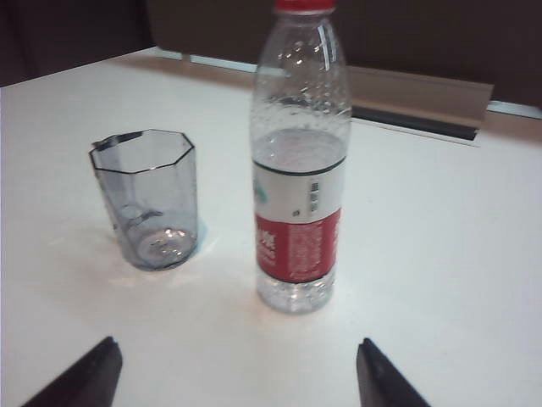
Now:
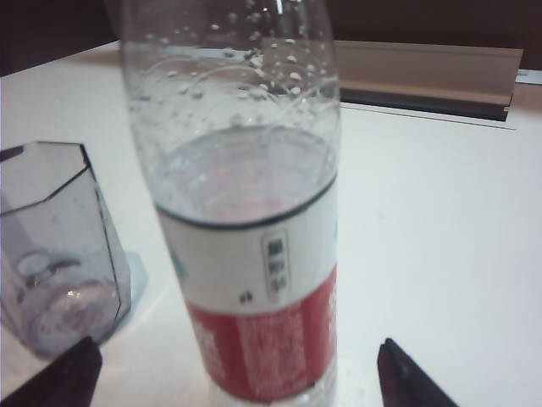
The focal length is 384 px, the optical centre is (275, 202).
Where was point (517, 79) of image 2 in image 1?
[488, 107]
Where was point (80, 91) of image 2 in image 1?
[128, 88]
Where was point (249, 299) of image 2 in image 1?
[297, 214]
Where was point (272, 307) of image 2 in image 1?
[308, 219]
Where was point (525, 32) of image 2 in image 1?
[497, 71]
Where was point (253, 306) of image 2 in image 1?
[299, 218]
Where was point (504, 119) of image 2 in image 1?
[472, 139]
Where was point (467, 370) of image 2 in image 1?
[414, 288]
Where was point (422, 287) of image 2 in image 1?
[393, 244]
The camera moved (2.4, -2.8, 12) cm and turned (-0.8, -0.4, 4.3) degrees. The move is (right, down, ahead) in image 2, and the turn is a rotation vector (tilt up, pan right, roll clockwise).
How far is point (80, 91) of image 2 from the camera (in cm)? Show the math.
Same point in image 1: (128, 88)
Lens distortion: small
With the camera's turn undone = (128, 88) rotated by (0.8, 0.4, -4.3) degrees = (122, 94)
Disparity in x = 122 - 80 = 42 px
Pixels from centre = 122 - 275 = -153 px
Depth = (focal length * move right - pixels from centre * move ahead) / disparity = (384 * 2.4 - (-153) * 12) / 42 = (921.6 - (-1836)) / 42 = 2757.6 / 42 = 65.7 cm
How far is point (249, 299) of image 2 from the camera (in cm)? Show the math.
Same point in image 1: (297, 214)
Lens distortion: small
With the camera's turn undone = (297, 214) rotated by (0.8, 0.4, -4.3) degrees = (300, 207)
Disparity in y = 207 - 299 = -92 px
Pixels from centre = 207 - 202 = 5 px
Depth = (focal length * move down - pixels from centre * move ahead) / disparity = (384 * (-2.8) - 5 * 12) / (-92) = (-1075.2 - 60) / (-92) = -1135.2 / (-92) = 12.3 cm
